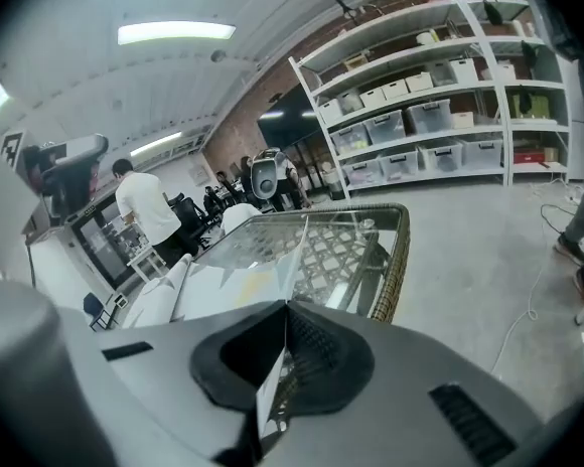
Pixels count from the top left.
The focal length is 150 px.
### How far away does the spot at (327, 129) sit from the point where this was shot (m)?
1.63

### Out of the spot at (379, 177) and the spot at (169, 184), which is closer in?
spot at (379, 177)

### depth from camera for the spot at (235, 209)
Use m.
1.62

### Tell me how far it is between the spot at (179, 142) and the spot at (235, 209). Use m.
3.61

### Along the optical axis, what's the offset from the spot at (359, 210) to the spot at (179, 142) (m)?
2.81

